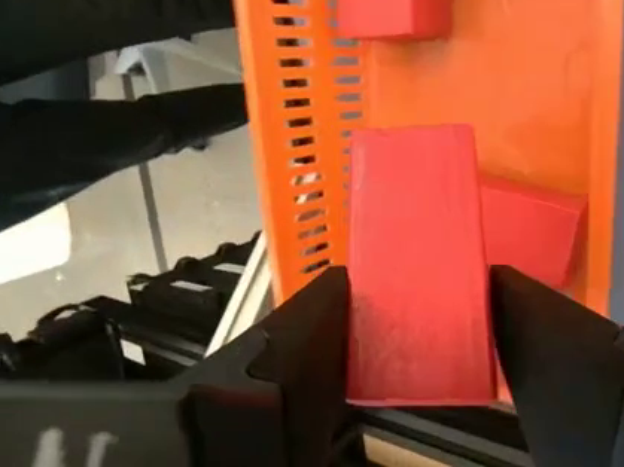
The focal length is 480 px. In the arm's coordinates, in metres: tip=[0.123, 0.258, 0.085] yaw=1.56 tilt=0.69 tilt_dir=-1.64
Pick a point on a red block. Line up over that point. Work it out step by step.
Red block: pixel (420, 324)
Where the gripper would land: (417, 284)
Offset right in the image: about 0.011 m
Offset up in the image: about 0.002 m
Image right, in the arm's axes = (cos(yaw), sin(yaw)) = (cos(1.56), sin(1.56)) = (0.011, 1.000)
Image up, in the arm's axes = (-sin(yaw), cos(yaw)) = (-1.000, 0.011)
Move = offset right * image right + offset up * image up = 0.011 * (0.011, 1.000) + 0.002 * (-1.000, 0.011) = (-0.002, 0.011) m
Target = tip + move = (0.123, 0.258) + (-0.002, 0.011) = (0.121, 0.269) m
Distance to move = sqrt((-0.002)^2 + 0.011^2) = 0.011 m
Lined up before moving (within 0.02 m)? 0.011 < 0.02, so yes
